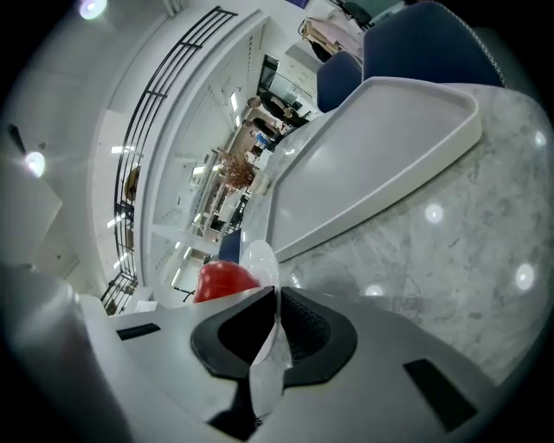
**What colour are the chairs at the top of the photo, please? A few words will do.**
Dark navy blue

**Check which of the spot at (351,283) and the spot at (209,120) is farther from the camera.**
The spot at (209,120)

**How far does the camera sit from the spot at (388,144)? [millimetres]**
116 millimeters

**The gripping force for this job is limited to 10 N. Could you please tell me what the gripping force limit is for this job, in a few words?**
10 N

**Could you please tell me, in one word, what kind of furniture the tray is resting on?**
Table

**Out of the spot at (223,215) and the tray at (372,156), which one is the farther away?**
The spot at (223,215)

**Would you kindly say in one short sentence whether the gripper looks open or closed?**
The gripper looks closed, with its fingertips close together.

